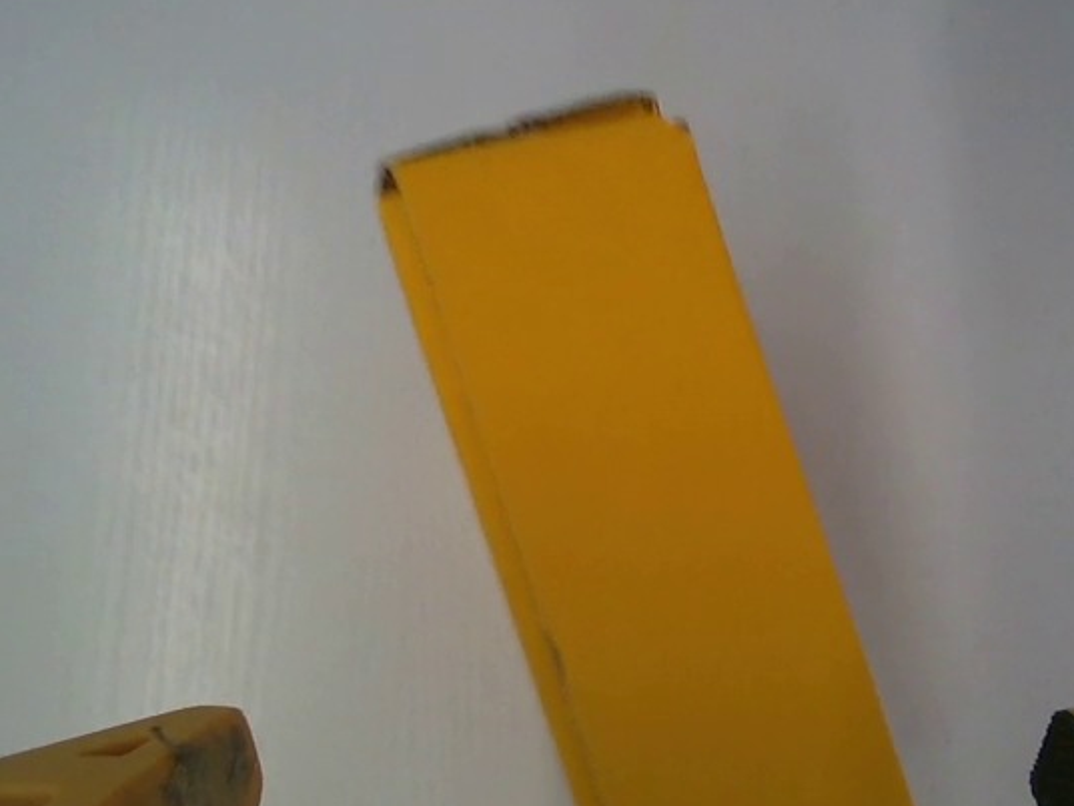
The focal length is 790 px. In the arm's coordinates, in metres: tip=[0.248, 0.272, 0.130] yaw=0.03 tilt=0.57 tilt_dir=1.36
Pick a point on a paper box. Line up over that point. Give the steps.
Paper box: at (638, 500)
Spot straight below the gripper: (641, 739)
Offset right in the picture ≈ 0.000 m
Offset up in the picture ≈ 0.031 m
Picture right, in the arm's axes = (cos(yaw), sin(yaw)) = (cos(0.03), sin(0.03)) = (1.000, 0.030)
Picture up, in the arm's axes = (-sin(yaw), cos(yaw)) = (-0.030, 1.000)
Move = offset right × picture right + offset up × picture up = 0.000 × (1.000, 0.030) + 0.031 × (-0.030, 1.000) = (-0.001, 0.031) m
New position = tip + move = (0.248, 0.272) + (-0.001, 0.031) = (0.247, 0.303) m
Distance to move = √((-0.001)² + 0.031²) = 0.031 m
Lined up already (within 0.02 m)? 0.031 ≥ 0.02, so no
